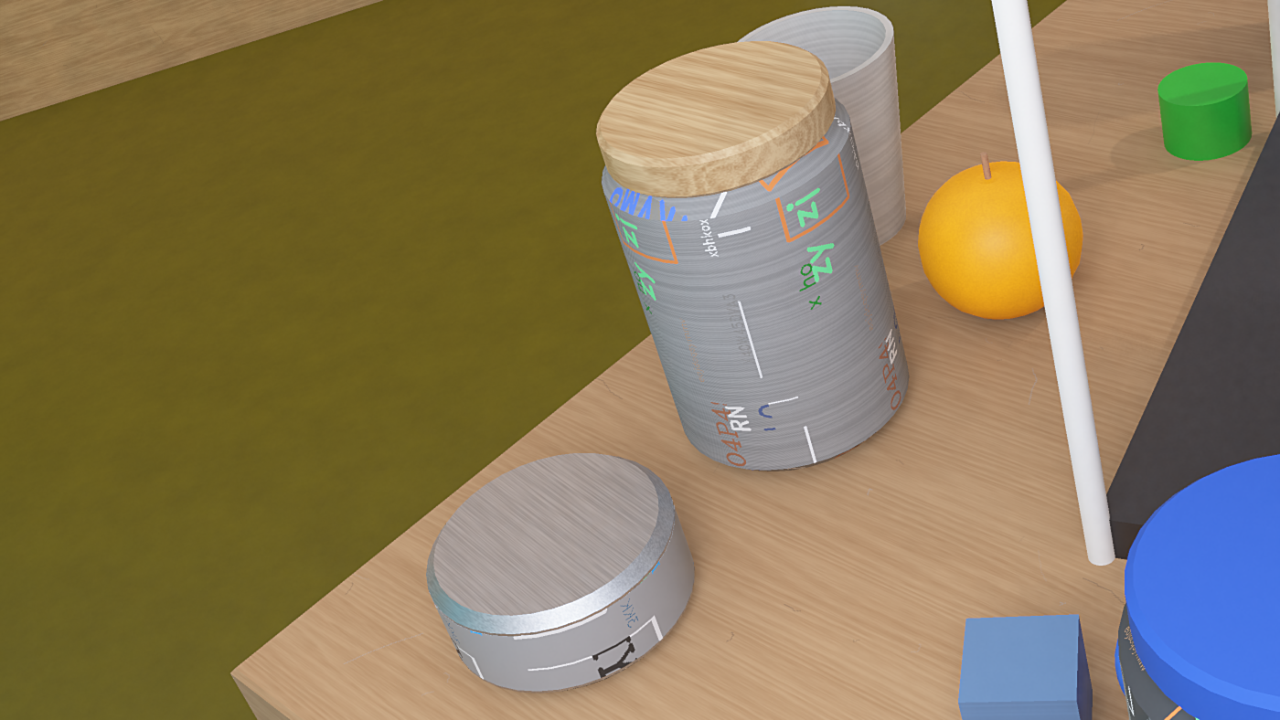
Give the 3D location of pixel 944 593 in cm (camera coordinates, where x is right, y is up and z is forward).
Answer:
(9.5, -7.3, 53.9)

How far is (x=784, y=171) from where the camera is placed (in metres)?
0.542

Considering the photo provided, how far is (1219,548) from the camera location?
361 millimetres

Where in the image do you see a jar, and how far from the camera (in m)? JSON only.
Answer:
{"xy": [754, 254], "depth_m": 0.549}

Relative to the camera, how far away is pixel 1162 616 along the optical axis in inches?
13.79

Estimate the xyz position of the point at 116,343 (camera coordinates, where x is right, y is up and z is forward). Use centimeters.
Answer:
(-71.0, 2.3, 233.2)

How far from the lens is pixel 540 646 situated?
1.751ft

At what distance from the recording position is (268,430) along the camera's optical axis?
2052mm

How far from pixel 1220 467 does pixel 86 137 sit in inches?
106.70

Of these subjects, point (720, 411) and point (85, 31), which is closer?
point (720, 411)

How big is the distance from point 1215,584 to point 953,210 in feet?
0.932

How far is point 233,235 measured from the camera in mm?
2497

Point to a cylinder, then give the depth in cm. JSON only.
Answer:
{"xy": [1205, 111], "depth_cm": 67.8}

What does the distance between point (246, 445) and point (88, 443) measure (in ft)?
0.798

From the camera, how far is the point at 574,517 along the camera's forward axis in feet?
1.848

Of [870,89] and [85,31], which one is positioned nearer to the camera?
[870,89]

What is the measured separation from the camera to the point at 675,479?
62.2 centimetres

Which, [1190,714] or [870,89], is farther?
[870,89]
